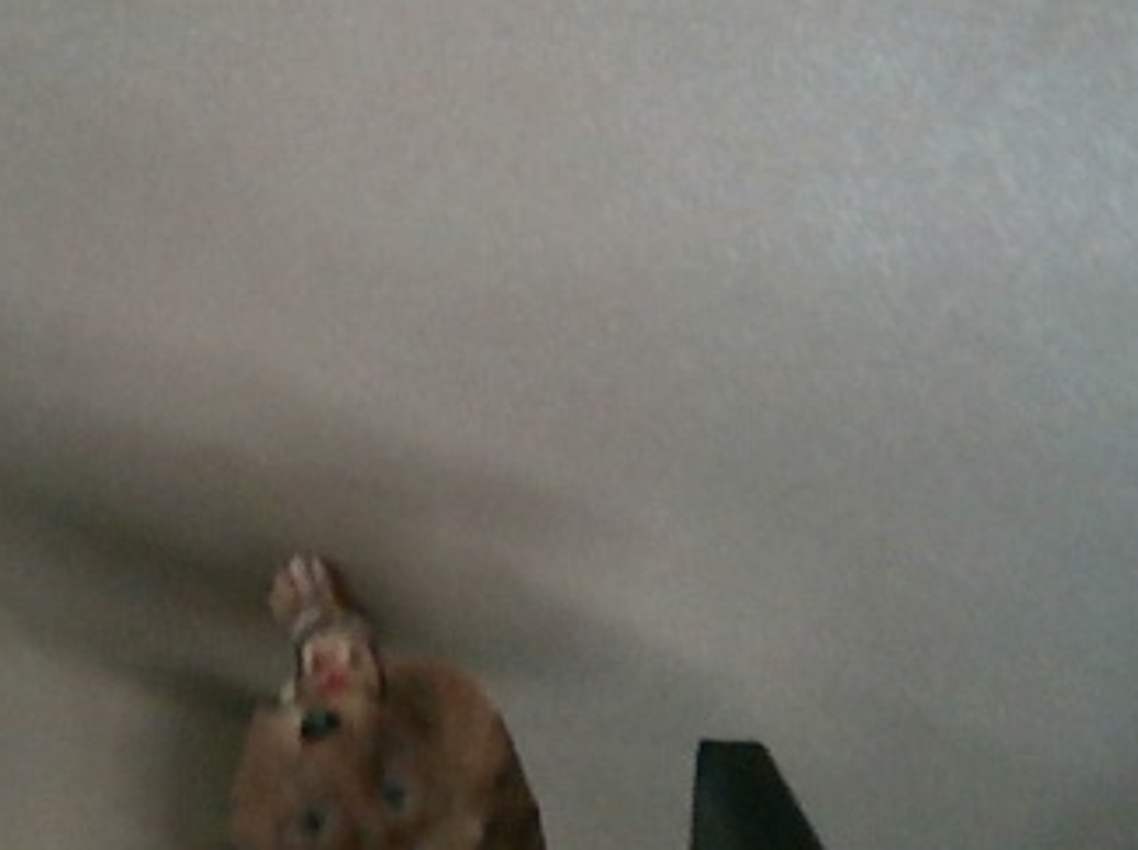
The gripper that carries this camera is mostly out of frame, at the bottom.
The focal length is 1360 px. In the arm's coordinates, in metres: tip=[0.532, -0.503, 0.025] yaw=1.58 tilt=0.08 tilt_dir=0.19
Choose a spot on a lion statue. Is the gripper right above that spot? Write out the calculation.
Lion statue: pixel (383, 827)
Going straight down, the gripper lands at: (296, 821)
Error right in the picture: about 0.011 m
Error up in the picture: about 0.019 m
Picture right, in the arm's axes = (cos(yaw), sin(yaw)) = (cos(1.58), sin(1.58)) = (-0.009, 1.000)
Picture up, in the arm's axes = (-sin(yaw), cos(yaw)) = (-1.000, -0.009)
Move = error right * picture right + error up * picture up = 0.011 * (-0.009, 1.000) + 0.019 * (-1.000, -0.009) = (-0.019, 0.011) m
Goal = tip + move = (0.532, -0.503) + (-0.019, 0.011) = (0.513, -0.492) m
Distance to move = sqrt((-0.019)^2 + 0.011^2) = 0.022 m
Lined up (within 0.02 m)? 0.022 >= 0.02, so no
